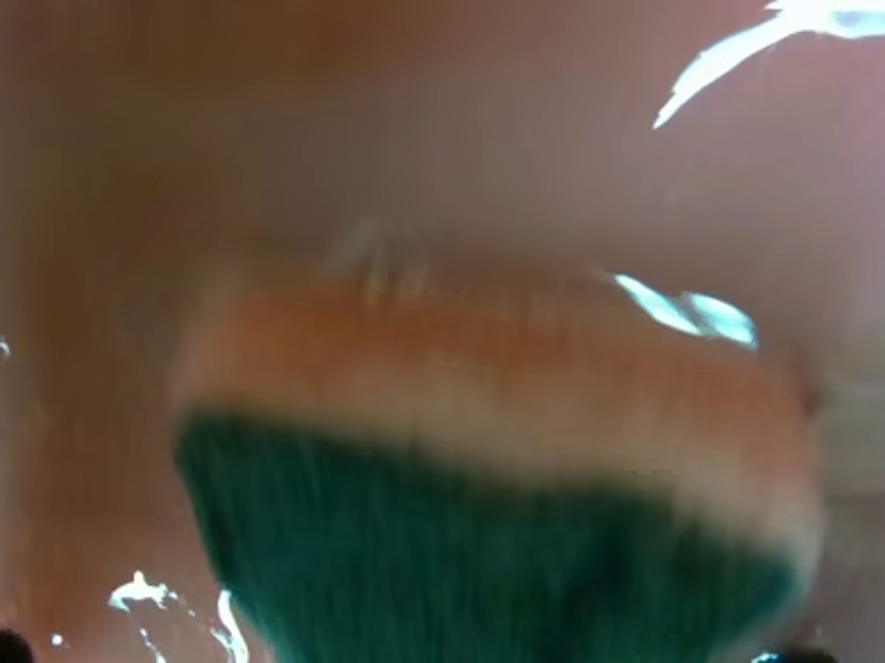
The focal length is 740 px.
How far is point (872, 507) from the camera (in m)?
0.07
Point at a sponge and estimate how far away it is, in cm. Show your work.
Pixel: (507, 502)
Opposite edges: (209, 551), (818, 551)
Size in pixels = 818 − 209 = 609 px
Physical size ≈ 6.5 cm
Depth = focal length × physical size / size in pixels = 740 × 6.5 / 609 = 7.9 cm
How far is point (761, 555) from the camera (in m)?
0.07
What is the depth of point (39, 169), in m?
0.07
